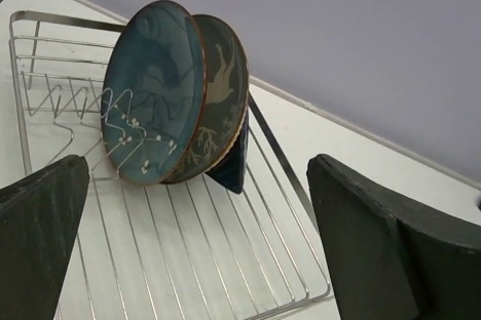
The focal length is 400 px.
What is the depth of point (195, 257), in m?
0.478
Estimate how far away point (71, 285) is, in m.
0.390
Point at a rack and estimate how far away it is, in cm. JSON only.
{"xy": [184, 266], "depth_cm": 46.3}
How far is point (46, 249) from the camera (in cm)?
11.4
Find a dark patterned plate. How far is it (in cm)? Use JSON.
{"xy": [154, 81], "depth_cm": 45.5}
